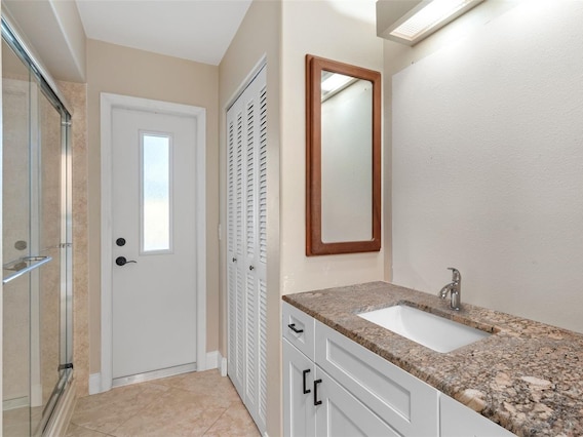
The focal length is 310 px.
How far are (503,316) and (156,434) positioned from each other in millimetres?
1951

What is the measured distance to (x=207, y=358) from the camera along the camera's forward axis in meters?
2.63

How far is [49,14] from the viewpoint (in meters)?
1.43

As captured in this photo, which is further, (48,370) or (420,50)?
(48,370)

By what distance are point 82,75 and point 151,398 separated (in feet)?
7.47

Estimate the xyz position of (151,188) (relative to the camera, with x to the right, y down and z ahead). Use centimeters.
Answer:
(-111, -24, 250)

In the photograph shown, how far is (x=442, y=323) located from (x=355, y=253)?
1.78ft

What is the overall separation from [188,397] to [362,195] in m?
1.87

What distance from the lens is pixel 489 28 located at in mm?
1217

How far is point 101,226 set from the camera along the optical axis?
7.53 ft

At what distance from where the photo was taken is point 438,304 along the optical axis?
1.27 m

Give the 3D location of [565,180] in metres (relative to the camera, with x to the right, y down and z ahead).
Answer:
(0.89, -0.12, 1.00)

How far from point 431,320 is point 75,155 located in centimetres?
246

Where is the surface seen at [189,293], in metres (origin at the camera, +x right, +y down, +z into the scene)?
(-0.85, 0.63, 2.61)

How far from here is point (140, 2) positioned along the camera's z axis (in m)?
1.88

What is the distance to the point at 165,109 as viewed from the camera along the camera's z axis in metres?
2.48

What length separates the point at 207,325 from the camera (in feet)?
8.69

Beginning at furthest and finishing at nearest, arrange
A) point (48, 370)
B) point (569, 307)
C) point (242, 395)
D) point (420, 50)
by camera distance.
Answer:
point (242, 395) > point (48, 370) > point (420, 50) > point (569, 307)

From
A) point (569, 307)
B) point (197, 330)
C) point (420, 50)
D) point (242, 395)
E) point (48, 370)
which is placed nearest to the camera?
point (569, 307)

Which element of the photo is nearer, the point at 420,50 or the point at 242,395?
the point at 420,50

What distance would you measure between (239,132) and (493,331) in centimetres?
182

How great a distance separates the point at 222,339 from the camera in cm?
260

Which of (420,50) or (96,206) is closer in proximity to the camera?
(420,50)
